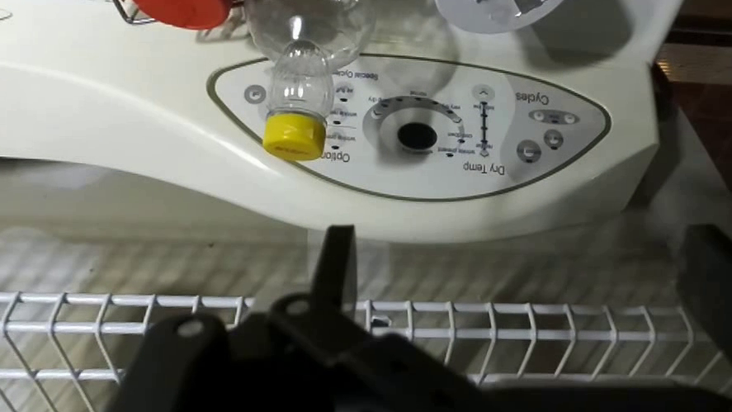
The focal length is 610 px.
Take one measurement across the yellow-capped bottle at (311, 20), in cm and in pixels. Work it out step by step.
Actual span ≈ 8.3 cm
Edge pixels: (245, 14), (373, 26)
Span in the image = sqrt((373 - 245)^2 + (26 - 14)^2) = 129 px
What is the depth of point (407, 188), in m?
0.53
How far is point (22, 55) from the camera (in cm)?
50.1
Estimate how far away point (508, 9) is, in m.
0.36
